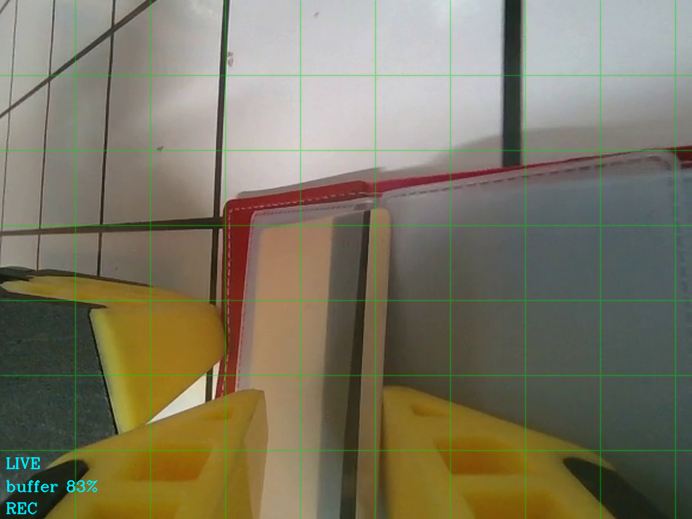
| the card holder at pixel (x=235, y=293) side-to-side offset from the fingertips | left 2.6 cm |
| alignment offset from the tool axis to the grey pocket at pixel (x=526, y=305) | right 3.5 cm and up 2.6 cm |
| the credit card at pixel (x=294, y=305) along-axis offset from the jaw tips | 3.0 cm |
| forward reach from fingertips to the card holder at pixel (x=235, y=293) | 5.3 cm |
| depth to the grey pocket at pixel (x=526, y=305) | 8.1 cm |
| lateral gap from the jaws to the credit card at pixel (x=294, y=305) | left 0.6 cm |
